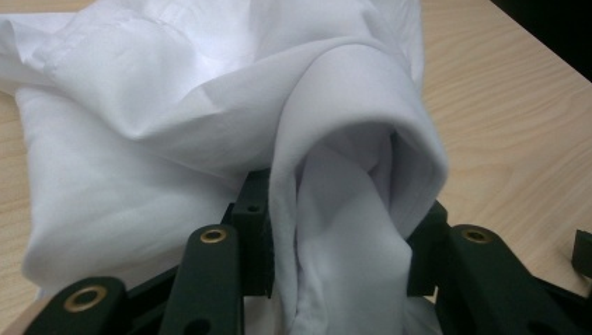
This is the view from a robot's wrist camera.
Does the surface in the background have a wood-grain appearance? Yes, it does.
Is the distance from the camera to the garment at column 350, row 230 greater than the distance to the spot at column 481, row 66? no
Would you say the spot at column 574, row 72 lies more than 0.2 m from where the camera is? yes
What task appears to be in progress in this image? The gripper appears to be handling or folding a piece of fabric.
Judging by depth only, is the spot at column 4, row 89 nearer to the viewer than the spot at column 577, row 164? yes
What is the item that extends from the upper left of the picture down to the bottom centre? A white cloth or garment
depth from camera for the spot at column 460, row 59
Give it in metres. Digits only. 0.274
